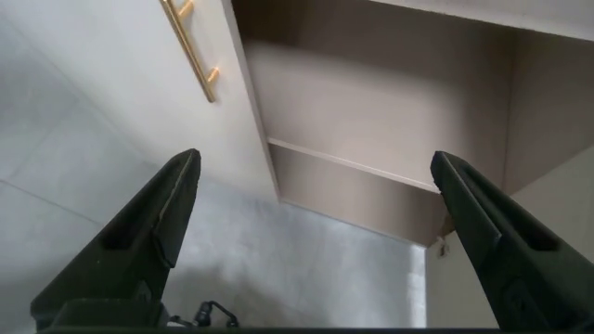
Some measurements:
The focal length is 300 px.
How far away from the viewer does the spot at (384,80) sit? A rough figure will do. Reply in plain English.
=> From the viewpoint of this photo, the spot at (384,80) is 61 centimeters away.
Does the spot at (293,21) lie farther from the camera than the spot at (91,230)? Write 1 for yes and 0 for no.
=> 0
Checking: how far is the spot at (178,302) from the spot at (91,230)? A rough figure will do. Reply in plain English.
=> Measured point to point, the spot at (178,302) and the spot at (91,230) are 30 centimeters apart.
Between the spot at (206,53) and the spot at (178,302), which is nearer the lens? Reply in plain English.
=> Between the spot at (178,302) and the spot at (206,53), the one more in the foreground is the spot at (206,53).
Estimate, in the real 3D scene, the distance from the spot at (293,21) to the spot at (292,54). A rough figure will do. Reply in plain English.
=> From the spot at (293,21) to the spot at (292,54) it is 9 centimeters.
how far away is the spot at (476,91) from the camera in this shot
A rough figure will do. Reply in plain English.
=> The camera depth at the spot at (476,91) is 57 centimeters.
